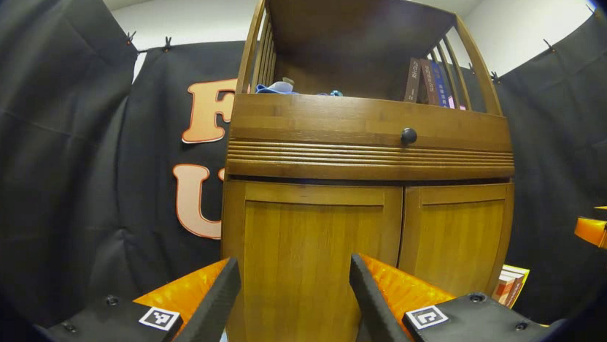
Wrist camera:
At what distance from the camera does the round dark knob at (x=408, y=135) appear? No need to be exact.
34 centimetres

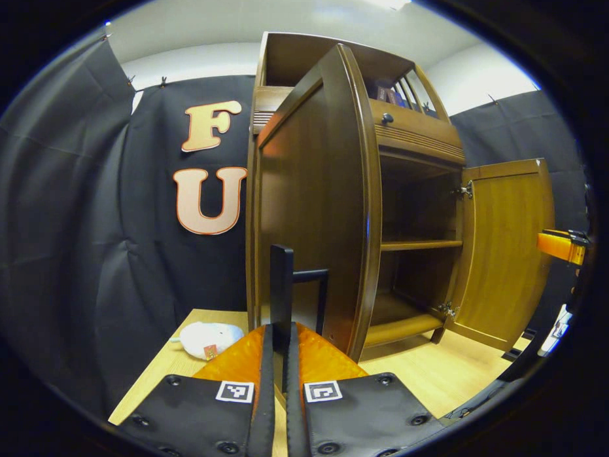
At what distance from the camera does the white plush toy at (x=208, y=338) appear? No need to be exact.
45 centimetres

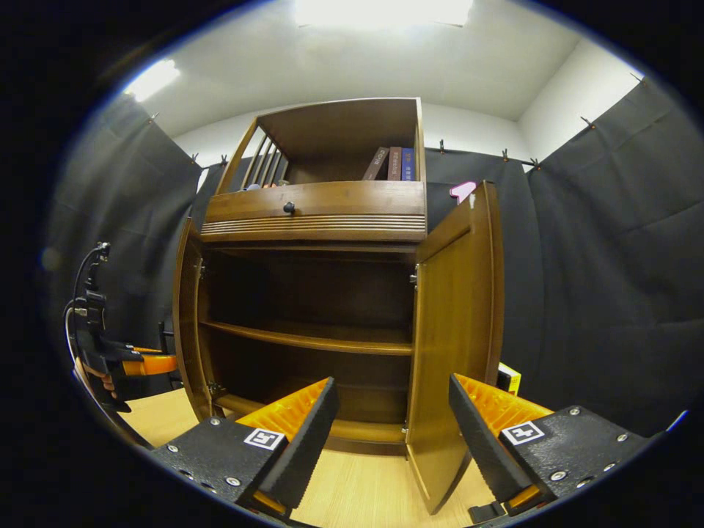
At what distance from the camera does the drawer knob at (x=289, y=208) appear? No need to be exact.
51 centimetres

